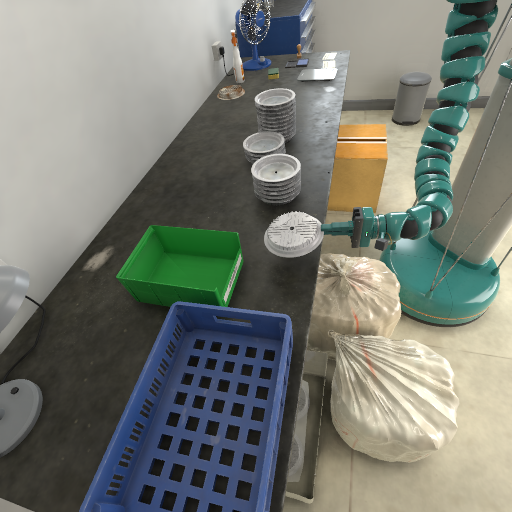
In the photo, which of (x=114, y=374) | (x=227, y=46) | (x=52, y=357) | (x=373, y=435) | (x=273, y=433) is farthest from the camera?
(x=227, y=46)

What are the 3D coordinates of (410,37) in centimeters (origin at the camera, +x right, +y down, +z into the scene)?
(131.2, -185.5, 256.1)

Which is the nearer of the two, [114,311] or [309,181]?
[114,311]

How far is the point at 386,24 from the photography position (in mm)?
2535

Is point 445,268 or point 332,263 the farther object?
point 445,268

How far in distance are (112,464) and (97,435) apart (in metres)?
0.157

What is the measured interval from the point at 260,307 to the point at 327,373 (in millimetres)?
798

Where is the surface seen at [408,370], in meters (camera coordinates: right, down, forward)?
(0.498, 0.374, 0.985)

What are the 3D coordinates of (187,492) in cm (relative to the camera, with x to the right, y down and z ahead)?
(-12.6, 43.3, 55.3)

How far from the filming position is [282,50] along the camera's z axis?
2.200 metres

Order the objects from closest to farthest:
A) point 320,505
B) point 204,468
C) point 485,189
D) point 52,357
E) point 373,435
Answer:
point 204,468 → point 52,357 → point 373,435 → point 320,505 → point 485,189

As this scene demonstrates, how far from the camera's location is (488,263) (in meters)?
1.458

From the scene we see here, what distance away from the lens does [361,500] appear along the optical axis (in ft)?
3.607

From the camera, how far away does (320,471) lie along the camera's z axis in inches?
46.09

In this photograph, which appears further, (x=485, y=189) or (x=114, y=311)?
(x=485, y=189)

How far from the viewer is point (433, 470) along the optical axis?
3.705 feet

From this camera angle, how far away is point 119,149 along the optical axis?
120.6cm

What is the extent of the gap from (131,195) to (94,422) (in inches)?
33.58

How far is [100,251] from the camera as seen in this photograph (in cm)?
103.5

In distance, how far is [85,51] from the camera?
1.009m

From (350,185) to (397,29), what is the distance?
1673 mm

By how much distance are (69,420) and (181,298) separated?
35.9cm

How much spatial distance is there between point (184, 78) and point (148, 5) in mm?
358
